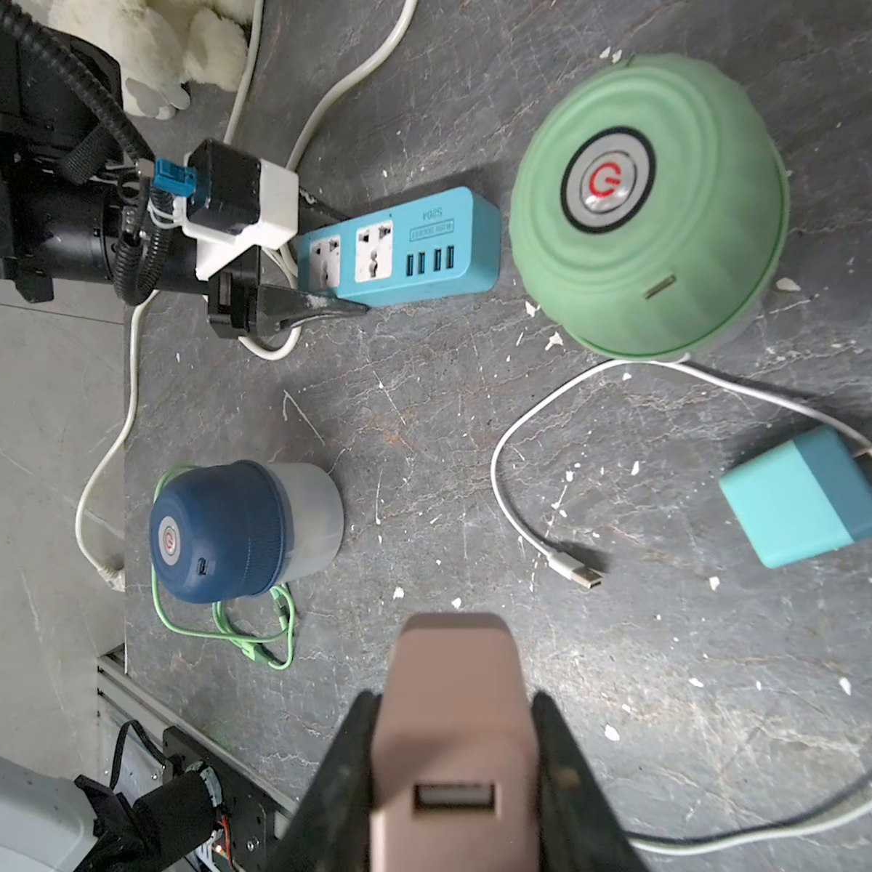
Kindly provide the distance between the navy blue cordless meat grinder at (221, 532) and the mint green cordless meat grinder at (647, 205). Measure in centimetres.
Around 29.4 cm.
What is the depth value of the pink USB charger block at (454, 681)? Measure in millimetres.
The pink USB charger block at (454, 681) sits about 79 mm away.
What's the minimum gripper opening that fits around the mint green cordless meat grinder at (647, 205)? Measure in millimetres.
Around 92 mm, I'd say.
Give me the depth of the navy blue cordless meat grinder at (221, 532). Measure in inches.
Depth: 12.3 in.
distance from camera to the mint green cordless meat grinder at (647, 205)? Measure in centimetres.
14.4 cm or so.
